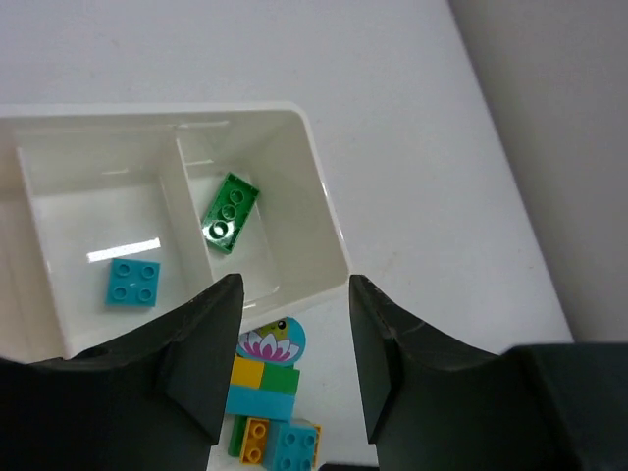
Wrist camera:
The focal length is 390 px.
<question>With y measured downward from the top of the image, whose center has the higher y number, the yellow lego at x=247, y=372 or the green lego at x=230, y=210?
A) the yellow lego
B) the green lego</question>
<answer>A</answer>
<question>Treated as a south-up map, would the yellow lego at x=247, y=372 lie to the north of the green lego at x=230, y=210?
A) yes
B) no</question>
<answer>A</answer>
